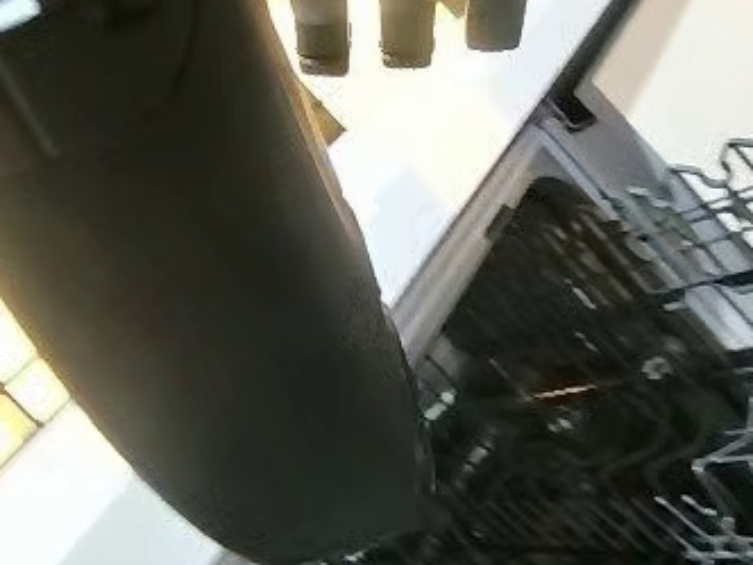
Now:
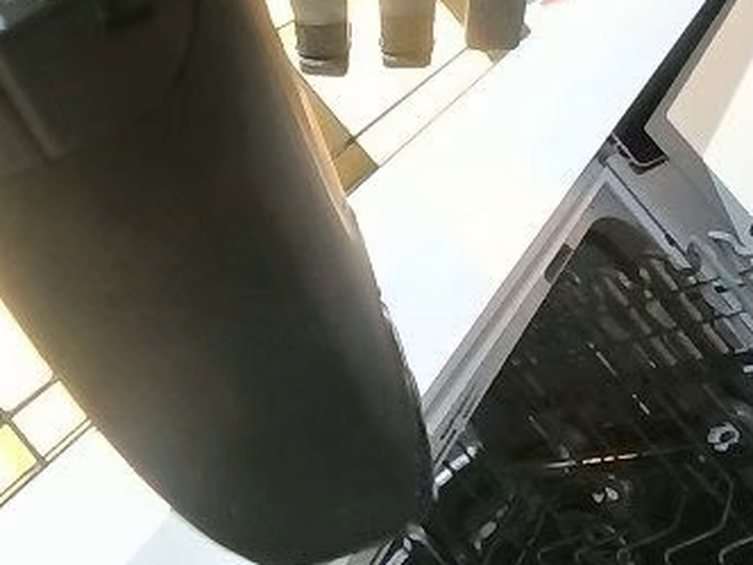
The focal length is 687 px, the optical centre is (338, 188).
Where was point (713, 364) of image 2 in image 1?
[640, 304]
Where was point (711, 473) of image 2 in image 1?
[648, 399]
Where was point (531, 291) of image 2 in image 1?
[474, 245]
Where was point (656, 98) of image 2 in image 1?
[585, 64]
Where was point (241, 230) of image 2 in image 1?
on the gripper
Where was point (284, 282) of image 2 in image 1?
on the gripper
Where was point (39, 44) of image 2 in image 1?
on the gripper
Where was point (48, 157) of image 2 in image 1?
on the gripper
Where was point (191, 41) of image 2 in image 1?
on the gripper
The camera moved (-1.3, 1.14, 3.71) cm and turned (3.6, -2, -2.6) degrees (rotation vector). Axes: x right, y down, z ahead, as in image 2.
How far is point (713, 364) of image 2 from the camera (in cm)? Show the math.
Match in image 1: (640, 304)
Lens distortion: small
Corrected for the turn = (640, 304) rotated by (-3.6, 2, 2.6) degrees = (667, 366)
Shift in x = 667 − 713 = -46 px
Pixels from centre = 667 − 338 = 329 px
Depth = (focal length × move right − pixels from centre × move ahead) ÷ shift = (687 × (-1.3) − 329 × 3.71) ÷ (-46) = (-893.1 − 1220.59) ÷ (-46) = -2113.69 ÷ (-46) = 45.9 cm
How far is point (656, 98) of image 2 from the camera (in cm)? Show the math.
Match in image 1: (585, 64)
Lens distortion: small
Corrected for the turn = (585, 64) rotated by (-3.6, 2, 2.6) degrees = (615, 119)
Shift in x = 615 − 656 = -41 px
Pixels from centre = 615 − 338 = 277 px
Depth = (focal length × move right − pixels from centre × move ahead) ÷ shift = (687 × (-1.3) − 277 × 3.71) ÷ (-41) = (-893.1 − 1027.67) ÷ (-41) = -1920.77 ÷ (-41) = 46.8 cm
